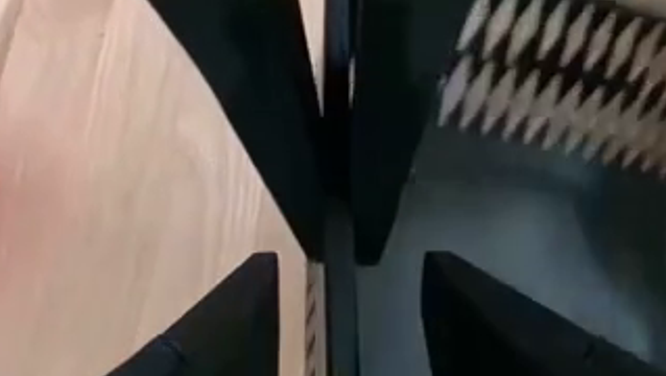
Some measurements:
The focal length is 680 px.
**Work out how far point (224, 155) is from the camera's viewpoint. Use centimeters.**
32.3 cm

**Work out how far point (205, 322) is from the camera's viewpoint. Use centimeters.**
7.8 cm

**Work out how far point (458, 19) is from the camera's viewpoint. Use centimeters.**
8.9 cm

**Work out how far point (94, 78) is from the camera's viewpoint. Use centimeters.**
32.7 cm

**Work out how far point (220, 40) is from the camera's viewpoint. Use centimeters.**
9.1 cm

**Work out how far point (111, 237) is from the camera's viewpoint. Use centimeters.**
30.9 cm

